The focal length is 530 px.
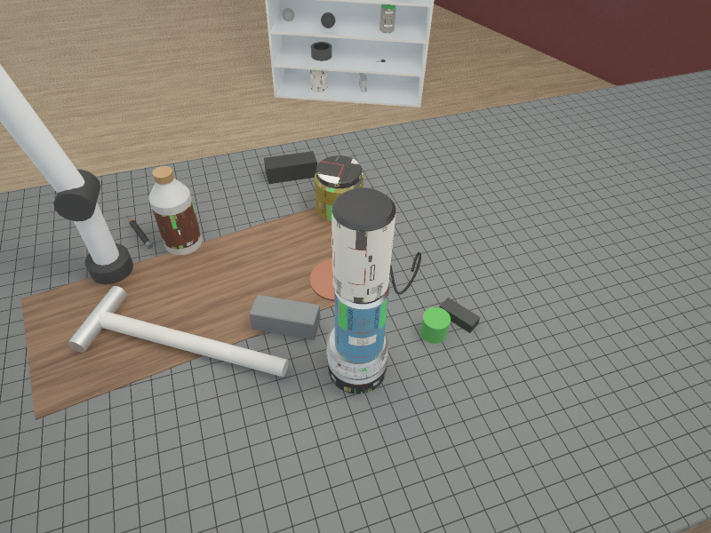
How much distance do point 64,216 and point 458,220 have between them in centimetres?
65.5

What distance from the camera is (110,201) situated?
1013 mm

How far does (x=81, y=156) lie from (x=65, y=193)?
69.97 inches

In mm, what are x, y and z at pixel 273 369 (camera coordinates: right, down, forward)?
(-116, 146, 746)

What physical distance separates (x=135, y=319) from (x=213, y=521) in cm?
32.4

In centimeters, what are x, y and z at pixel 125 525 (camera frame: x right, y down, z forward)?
(-27.0, 30.4, 62.3)

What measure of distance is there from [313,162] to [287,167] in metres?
0.05

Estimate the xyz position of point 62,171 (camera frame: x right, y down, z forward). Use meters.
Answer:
(-0.398, -0.129, 0.721)

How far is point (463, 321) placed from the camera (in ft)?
2.68

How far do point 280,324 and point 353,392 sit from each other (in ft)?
0.49

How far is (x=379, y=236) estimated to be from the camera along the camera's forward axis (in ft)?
1.75

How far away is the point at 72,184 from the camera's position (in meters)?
0.74

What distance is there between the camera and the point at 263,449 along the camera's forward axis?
2.259 feet

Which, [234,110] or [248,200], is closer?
[248,200]

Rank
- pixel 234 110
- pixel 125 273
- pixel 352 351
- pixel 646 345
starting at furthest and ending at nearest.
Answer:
1. pixel 234 110
2. pixel 125 273
3. pixel 646 345
4. pixel 352 351

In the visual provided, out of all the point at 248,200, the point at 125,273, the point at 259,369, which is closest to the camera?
the point at 259,369

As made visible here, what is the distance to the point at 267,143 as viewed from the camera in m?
2.39

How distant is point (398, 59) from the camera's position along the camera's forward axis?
2.60 m

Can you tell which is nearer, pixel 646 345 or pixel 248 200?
pixel 646 345

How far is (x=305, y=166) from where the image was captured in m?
1.05

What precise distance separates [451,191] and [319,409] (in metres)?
0.53

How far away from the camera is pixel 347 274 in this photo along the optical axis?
576 mm

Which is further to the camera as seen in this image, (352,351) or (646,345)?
(646,345)
